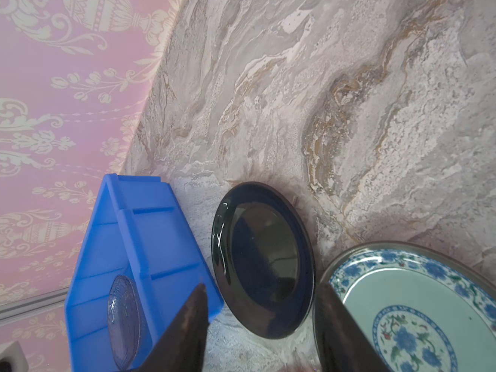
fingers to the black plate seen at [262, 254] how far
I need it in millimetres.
194 millimetres in a straight line.
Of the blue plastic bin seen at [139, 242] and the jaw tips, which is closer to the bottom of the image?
The jaw tips are nearer the bottom of the image than the blue plastic bin seen at [139, 242].
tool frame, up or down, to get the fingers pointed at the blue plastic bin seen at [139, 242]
Move the gripper down.
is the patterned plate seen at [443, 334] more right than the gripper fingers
Yes
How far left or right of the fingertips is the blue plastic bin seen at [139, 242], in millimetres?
My estimate is 145 millimetres left.
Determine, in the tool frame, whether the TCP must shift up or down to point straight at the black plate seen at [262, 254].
Go down.
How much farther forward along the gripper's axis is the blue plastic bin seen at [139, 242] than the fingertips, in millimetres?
Looks like 164 millimetres.
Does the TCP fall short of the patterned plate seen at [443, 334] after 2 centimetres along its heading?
Yes
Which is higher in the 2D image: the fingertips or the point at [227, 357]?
The fingertips are higher in the 2D image.
